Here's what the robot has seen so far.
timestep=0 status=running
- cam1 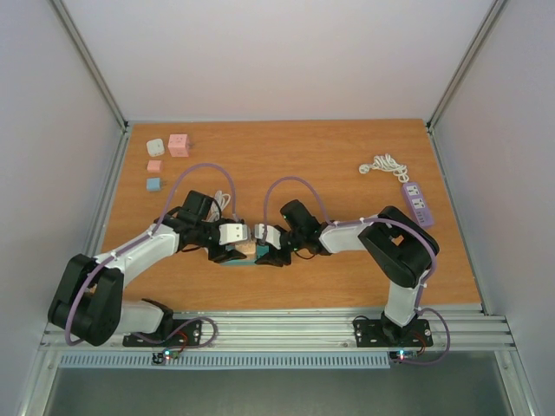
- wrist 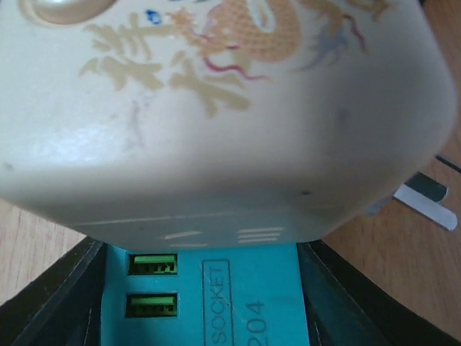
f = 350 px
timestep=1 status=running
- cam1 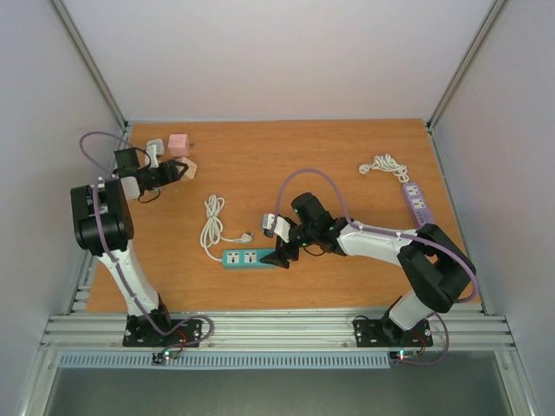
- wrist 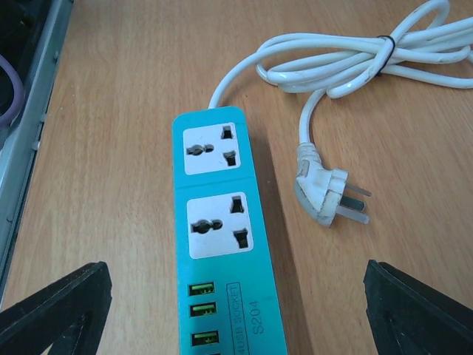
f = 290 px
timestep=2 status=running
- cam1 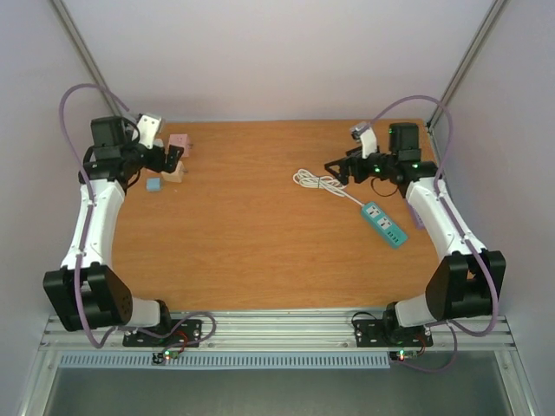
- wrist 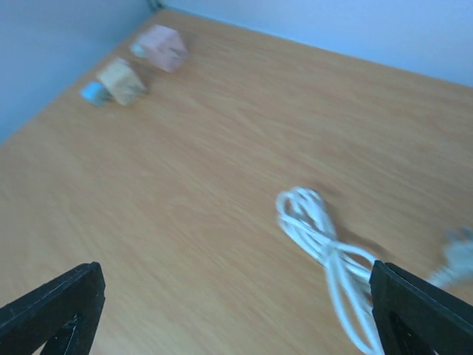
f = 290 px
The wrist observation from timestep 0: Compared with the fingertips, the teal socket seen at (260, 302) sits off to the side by 1.3 cm to the right.
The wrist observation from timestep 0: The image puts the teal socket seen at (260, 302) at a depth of 7.8 cm.
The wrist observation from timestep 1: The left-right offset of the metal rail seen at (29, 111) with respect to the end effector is 18.0 cm to the left.
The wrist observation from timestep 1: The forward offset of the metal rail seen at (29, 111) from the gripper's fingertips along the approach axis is 17.6 cm.
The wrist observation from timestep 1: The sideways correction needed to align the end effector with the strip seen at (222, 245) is 0.7 cm to the left.
